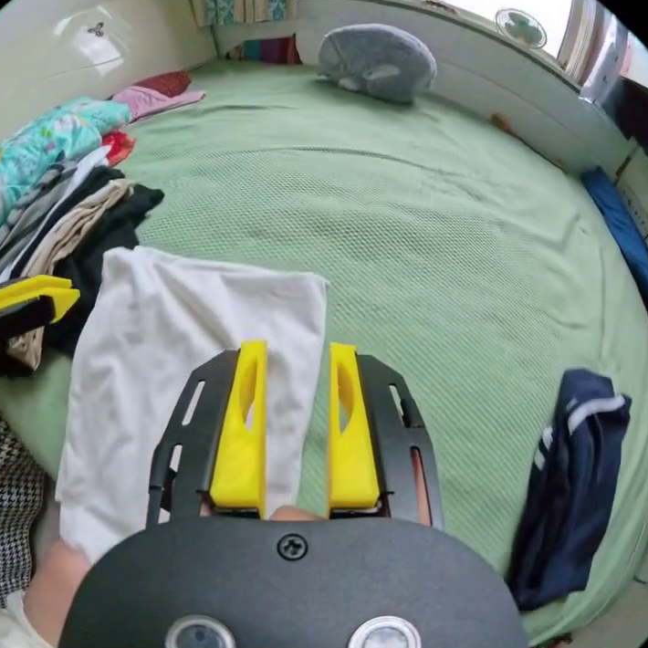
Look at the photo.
Point to any shirt. (x=162, y=339)
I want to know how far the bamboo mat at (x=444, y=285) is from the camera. No bamboo mat visible.
what depth is point (x=200, y=276) at Approx. 27.2 cm.
